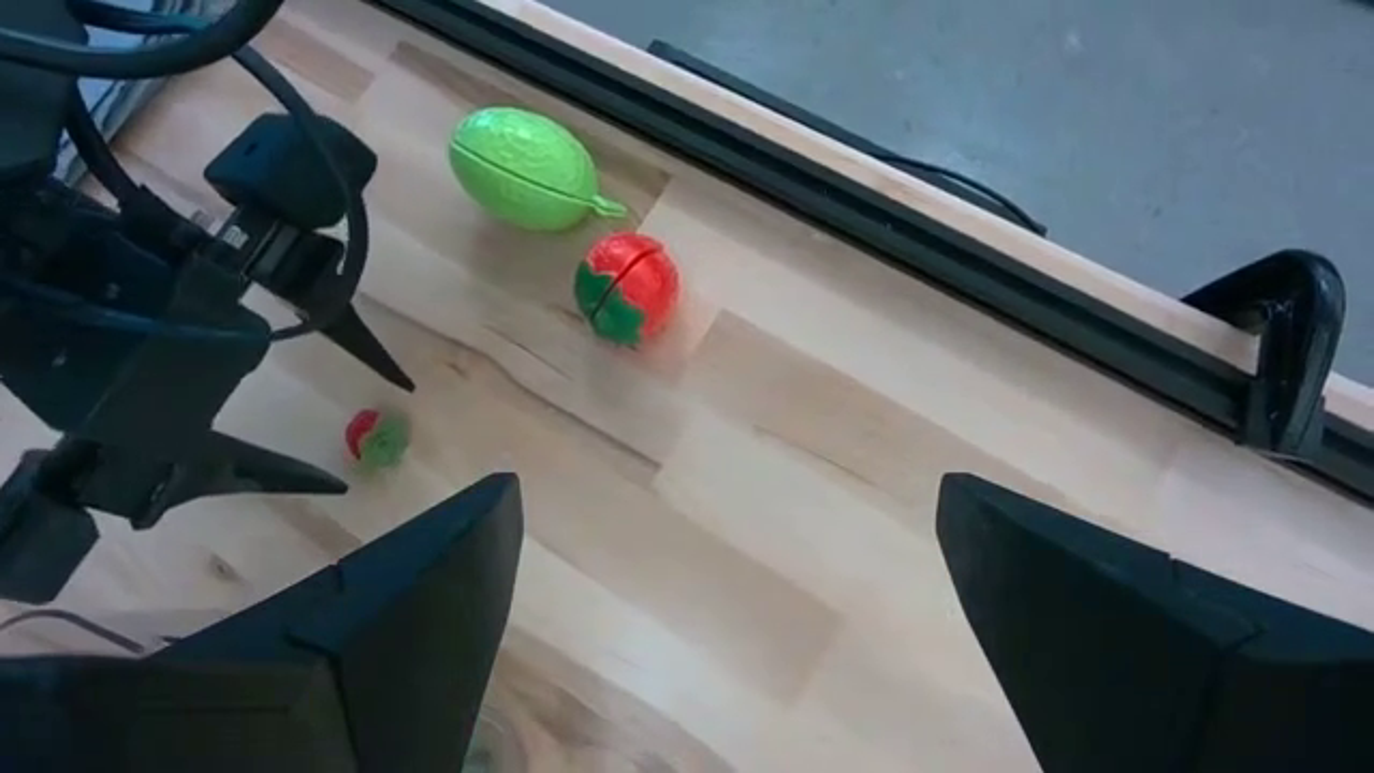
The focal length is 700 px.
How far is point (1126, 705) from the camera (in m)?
0.071
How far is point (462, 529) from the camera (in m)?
0.083
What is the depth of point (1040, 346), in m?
0.294
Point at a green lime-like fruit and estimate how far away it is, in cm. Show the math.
Pixel: (522, 164)
Endpoints: (486, 109), (564, 228)
Size in pixels = sqrt((564 - 486)^2 + (228 - 109)^2) = 142 px
Physical size ≈ 6.1 cm
Depth = focal length * physical size / size in pixels = 700 * 6.1 / 142 = 30.1 cm
